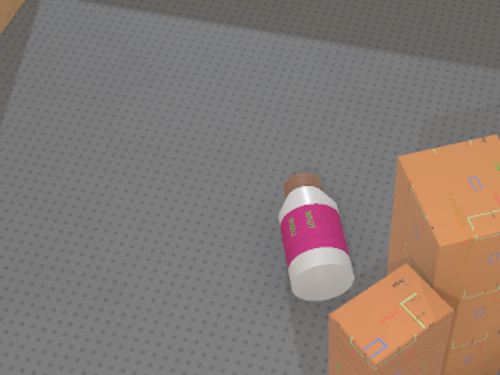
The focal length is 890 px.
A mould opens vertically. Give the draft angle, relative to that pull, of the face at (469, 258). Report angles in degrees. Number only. 0
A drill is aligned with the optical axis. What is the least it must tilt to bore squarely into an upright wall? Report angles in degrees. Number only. 50
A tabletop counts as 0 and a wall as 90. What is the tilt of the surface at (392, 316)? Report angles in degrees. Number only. 0
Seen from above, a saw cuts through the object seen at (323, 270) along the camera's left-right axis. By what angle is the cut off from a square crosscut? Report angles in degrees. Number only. 3
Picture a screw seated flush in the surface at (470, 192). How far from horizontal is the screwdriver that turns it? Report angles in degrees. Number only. 90
